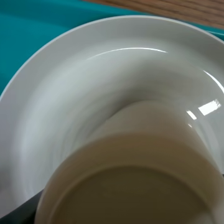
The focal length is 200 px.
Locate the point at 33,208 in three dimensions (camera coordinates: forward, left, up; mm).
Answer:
(66, 24, -30)

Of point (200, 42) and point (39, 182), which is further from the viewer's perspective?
point (39, 182)

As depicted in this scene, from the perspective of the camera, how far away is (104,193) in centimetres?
6.2

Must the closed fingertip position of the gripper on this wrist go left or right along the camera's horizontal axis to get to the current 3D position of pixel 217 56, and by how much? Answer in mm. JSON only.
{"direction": "right", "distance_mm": 47}

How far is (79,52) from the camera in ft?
0.44

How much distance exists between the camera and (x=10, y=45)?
0.522 feet

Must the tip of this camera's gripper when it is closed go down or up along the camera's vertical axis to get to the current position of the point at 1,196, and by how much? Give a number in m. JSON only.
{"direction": "down", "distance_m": 0.021}

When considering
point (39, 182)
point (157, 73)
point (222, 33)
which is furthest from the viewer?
point (39, 182)

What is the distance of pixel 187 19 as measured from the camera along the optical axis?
132 millimetres

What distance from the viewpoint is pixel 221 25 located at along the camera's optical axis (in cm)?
12.6

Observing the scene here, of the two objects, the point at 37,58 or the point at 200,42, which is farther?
the point at 37,58

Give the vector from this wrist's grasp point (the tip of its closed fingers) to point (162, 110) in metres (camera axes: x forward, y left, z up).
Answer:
(0.035, -0.018, 0.035)

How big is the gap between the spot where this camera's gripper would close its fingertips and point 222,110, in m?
0.07

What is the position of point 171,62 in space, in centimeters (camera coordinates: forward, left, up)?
(12.4, -3.8, 3.2)

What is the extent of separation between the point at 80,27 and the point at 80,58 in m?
0.02

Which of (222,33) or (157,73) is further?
(157,73)

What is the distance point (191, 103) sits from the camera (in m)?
0.12

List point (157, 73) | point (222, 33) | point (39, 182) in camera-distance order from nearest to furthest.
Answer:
point (222, 33) < point (157, 73) < point (39, 182)

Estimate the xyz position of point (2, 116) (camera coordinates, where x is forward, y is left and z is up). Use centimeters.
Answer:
(13.9, 6.8, -0.3)

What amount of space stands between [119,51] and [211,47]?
5.7cm

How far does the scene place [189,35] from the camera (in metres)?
0.11

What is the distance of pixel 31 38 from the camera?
0.15 m

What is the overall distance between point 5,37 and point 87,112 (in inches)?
3.28

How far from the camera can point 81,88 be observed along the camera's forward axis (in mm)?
141

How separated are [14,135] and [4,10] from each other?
9.0cm

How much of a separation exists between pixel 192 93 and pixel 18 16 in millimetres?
134
